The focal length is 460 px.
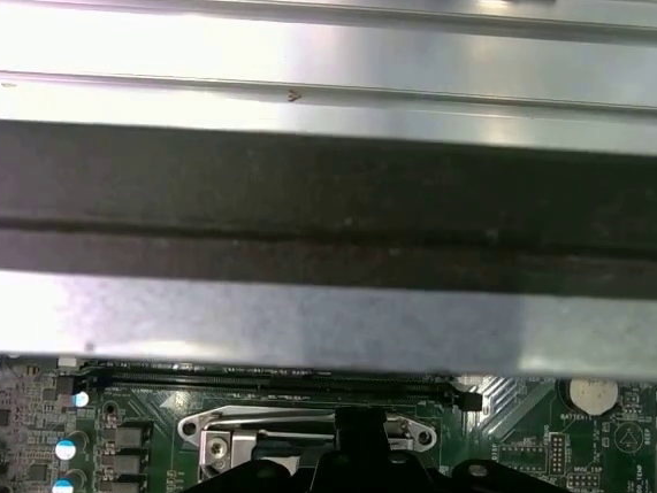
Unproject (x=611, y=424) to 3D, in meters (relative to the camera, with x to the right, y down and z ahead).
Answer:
(0.116, 0.073, 0.184)

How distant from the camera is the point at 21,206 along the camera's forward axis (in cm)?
3.6

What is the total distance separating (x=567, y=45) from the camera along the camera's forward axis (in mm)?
206

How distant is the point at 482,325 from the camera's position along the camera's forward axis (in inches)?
1.45

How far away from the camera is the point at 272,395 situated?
18.1 centimetres

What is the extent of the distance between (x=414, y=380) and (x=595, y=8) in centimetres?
18.6

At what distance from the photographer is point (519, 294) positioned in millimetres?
37

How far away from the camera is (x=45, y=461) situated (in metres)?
0.18

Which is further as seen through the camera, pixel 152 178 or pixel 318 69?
pixel 318 69

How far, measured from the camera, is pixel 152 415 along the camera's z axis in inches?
7.06

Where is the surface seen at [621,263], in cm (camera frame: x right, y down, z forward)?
(2.4, 0.1, 3.7)

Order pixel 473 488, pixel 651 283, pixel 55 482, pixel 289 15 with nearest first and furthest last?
pixel 651 283 < pixel 473 488 < pixel 55 482 < pixel 289 15

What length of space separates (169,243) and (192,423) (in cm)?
16.4

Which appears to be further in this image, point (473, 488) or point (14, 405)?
point (14, 405)

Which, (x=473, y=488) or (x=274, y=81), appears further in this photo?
(x=274, y=81)

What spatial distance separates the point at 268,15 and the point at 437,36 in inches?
3.02

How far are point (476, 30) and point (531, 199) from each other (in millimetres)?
197

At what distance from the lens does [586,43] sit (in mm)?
206

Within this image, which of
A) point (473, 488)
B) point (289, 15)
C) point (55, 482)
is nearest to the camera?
point (473, 488)

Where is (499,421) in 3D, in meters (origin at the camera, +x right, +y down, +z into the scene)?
(0.070, 0.071, 0.183)

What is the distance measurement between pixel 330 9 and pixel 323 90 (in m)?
0.04

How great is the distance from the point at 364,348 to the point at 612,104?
0.726 ft

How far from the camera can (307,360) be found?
0.04 m
